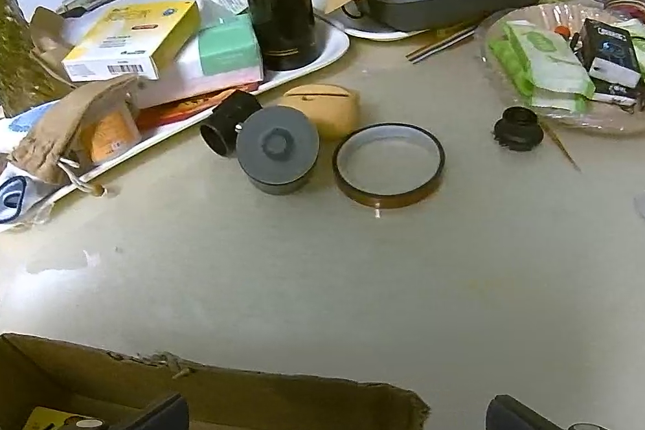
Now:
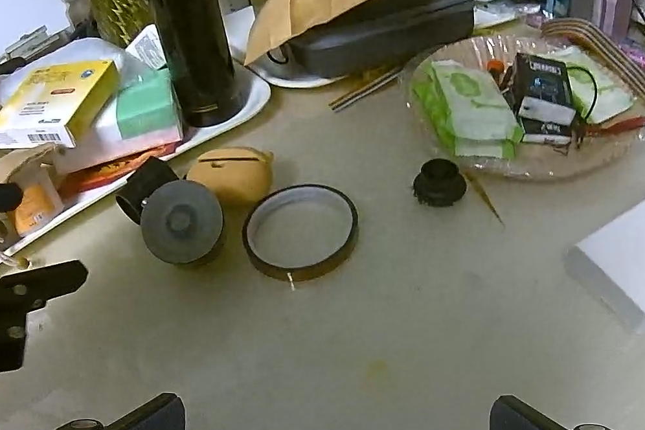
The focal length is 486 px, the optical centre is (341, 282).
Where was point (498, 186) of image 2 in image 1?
[572, 136]
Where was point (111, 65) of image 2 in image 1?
[194, 5]
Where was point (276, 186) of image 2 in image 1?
[363, 123]
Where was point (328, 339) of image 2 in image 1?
[421, 261]
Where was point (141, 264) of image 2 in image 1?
[224, 193]
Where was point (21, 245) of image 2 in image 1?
[97, 172]
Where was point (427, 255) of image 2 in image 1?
[511, 192]
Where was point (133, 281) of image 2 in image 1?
[218, 206]
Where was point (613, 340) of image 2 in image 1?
out of view
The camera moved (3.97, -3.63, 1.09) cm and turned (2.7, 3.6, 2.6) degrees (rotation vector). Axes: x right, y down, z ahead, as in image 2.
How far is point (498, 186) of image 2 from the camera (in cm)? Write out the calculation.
In image 1: (572, 136)
Lens distortion: too large to triangulate
Depth by eye ≈ 36.7 cm
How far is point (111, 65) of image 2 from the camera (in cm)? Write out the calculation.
In image 1: (194, 5)
Lens distortion: too large to triangulate
Depth by eye ≈ 40.0 cm
